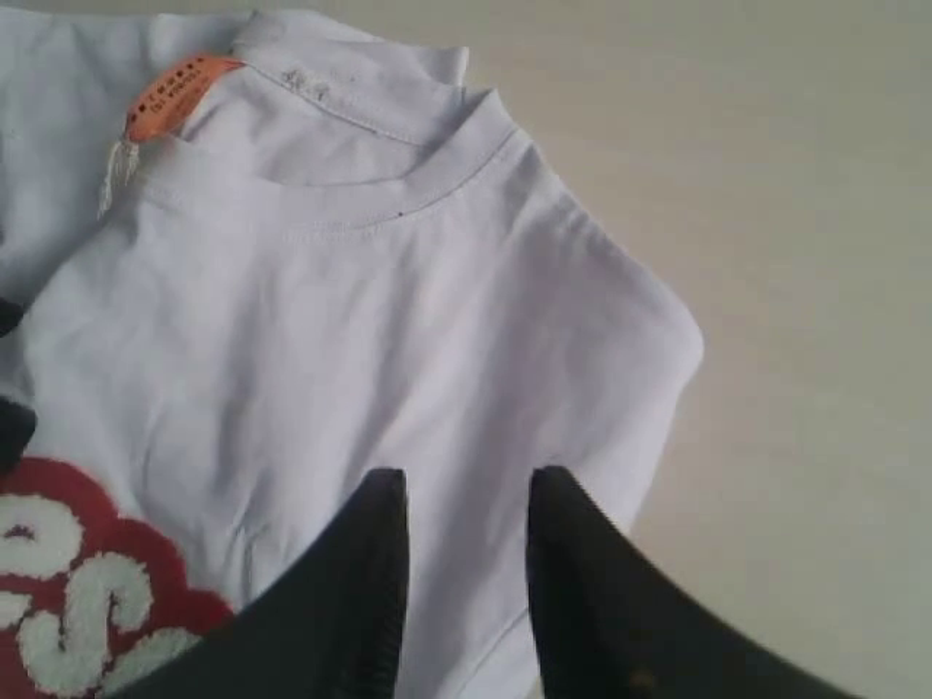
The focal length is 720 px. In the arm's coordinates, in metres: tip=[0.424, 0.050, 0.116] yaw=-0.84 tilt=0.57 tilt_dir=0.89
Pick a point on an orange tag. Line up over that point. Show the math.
Orange tag: at (169, 101)
Going straight down, the gripper lands at: (498, 494)
Gap right in the image ~ -0.136 m
Gap up in the image ~ 0.154 m
Image right, in the arm's axes = (cos(yaw), sin(yaw)) = (cos(-0.84), sin(-0.84)) = (0.667, -0.745)
Image up, in the arm's axes = (-sin(yaw), cos(yaw)) = (0.745, 0.667)
Move = gap right * image right + gap up * image up = -0.136 * (0.667, -0.745) + 0.154 * (0.745, 0.667) = (0.024, 0.204) m
Goal = tip + move = (0.424, 0.050) + (0.024, 0.204) = (0.448, 0.254) m
Length of the move = sqrt(0.024**2 + 0.204**2) = 0.205 m
Lined up before moving (within 0.02 m)? 0.205 >= 0.02, so no
